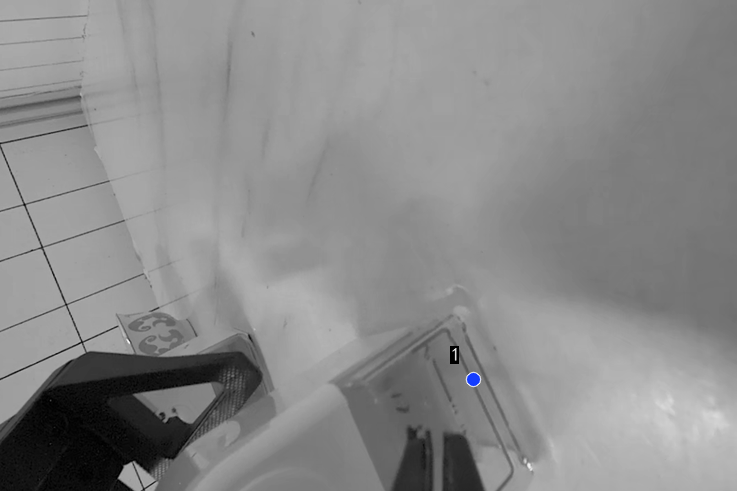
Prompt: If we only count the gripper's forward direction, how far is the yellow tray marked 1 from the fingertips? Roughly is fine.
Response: 3 cm

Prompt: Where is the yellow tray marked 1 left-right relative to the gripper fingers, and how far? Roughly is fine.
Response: Right 1 cm

